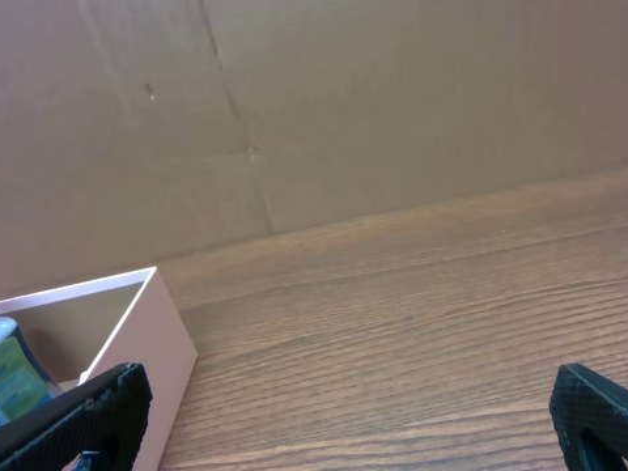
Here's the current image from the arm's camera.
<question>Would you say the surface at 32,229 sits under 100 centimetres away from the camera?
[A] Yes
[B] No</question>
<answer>A</answer>
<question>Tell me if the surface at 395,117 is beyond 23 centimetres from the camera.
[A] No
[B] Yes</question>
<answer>B</answer>
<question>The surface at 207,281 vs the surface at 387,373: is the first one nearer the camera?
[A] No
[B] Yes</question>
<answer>A</answer>
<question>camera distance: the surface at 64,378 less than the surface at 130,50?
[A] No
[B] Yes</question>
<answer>B</answer>
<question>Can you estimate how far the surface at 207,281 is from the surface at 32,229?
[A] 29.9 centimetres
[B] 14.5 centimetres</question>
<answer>A</answer>
